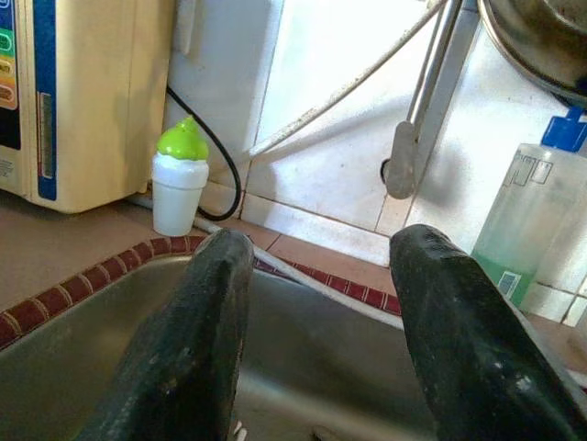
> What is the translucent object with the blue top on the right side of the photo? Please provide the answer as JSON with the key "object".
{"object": "bottle"}
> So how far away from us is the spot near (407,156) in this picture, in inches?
13.1
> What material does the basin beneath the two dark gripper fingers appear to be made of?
The basin appears to be made of metal.
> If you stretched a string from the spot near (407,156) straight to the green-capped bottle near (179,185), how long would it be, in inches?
8.3
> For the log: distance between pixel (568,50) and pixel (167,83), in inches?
15.8
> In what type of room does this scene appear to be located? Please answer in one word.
Kitchen
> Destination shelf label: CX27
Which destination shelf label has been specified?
The specified destination shelf label is CX27.
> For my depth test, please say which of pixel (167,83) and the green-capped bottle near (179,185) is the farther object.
pixel (167,83)
